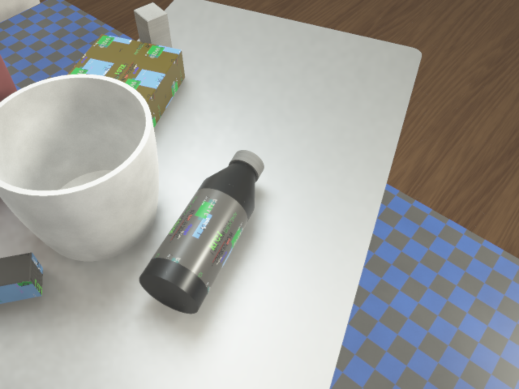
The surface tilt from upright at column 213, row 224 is 66°.
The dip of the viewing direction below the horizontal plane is 52°.
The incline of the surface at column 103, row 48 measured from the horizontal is 0°.
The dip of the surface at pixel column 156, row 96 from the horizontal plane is 89°.
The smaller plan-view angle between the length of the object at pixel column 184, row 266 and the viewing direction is 22°.
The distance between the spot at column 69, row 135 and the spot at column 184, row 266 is 17 centimetres.
